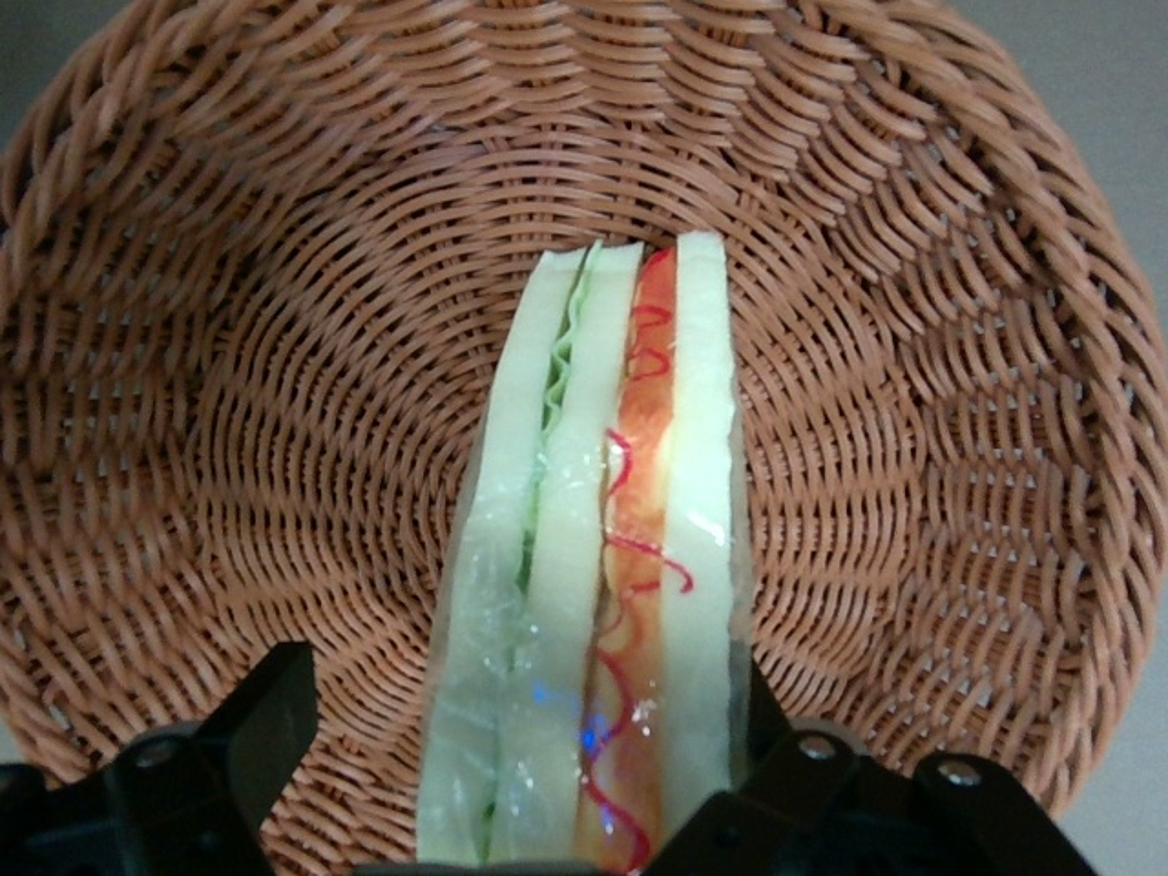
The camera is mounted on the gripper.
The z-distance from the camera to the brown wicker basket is 194 millimetres.
